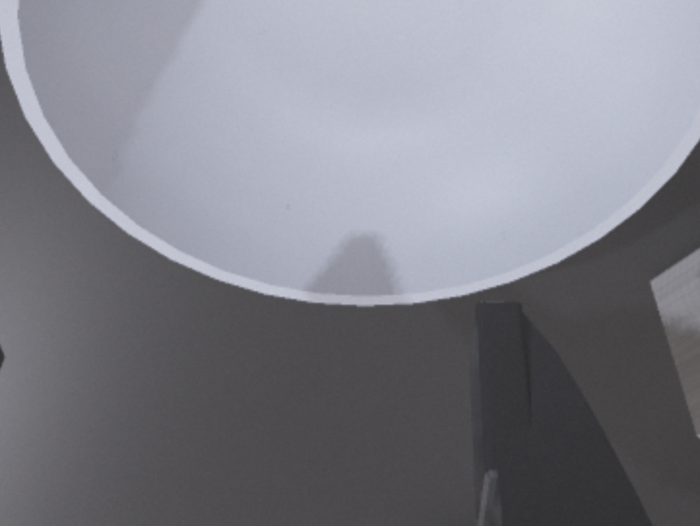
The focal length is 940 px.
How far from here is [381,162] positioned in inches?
7.71

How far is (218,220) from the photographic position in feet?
0.621

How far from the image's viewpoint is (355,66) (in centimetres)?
18.2

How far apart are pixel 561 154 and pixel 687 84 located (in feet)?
0.104

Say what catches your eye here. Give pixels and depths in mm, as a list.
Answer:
- bowl [371, 4]: 172 mm

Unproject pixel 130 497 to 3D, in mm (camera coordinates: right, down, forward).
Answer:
(-71, 76, 316)

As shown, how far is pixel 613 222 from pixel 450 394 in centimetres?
10.9

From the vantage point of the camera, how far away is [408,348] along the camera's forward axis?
258 mm

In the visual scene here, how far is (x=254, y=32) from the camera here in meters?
0.176

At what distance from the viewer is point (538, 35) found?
17.6 cm

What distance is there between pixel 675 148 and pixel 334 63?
66 millimetres

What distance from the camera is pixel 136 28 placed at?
16.8cm

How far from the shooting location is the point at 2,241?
225 mm

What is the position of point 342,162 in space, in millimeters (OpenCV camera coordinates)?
(-2, -21, 196)
